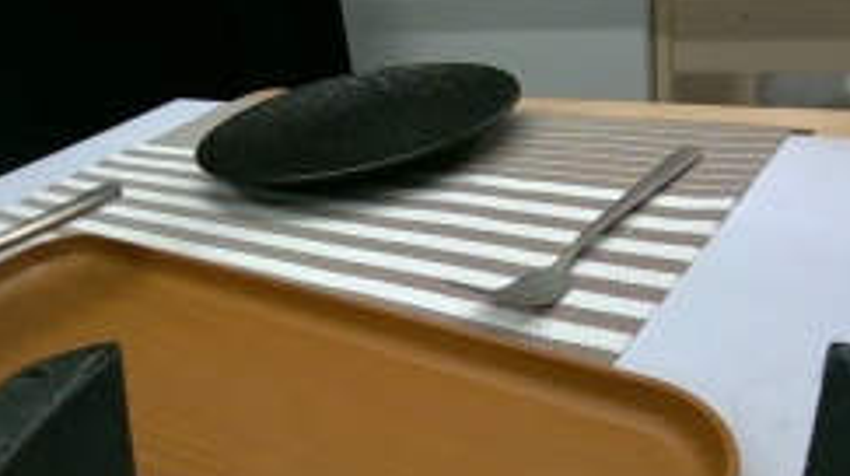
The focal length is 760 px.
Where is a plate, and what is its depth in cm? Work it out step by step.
Position in the image: (355, 124)
Edges: (202, 163), (517, 84)
Size in pixels = sqrt((517 - 202)^2 + (163 - 84)^2) = 325 px
True size ≈ 20.2 cm
Distance from the camera = focal length * true size / size in pixels = 760 * 20.2 / 325 = 47.2 cm
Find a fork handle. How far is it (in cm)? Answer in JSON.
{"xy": [680, 162], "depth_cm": 37.9}
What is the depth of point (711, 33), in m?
1.372
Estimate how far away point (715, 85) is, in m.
1.446
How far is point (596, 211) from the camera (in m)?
0.354
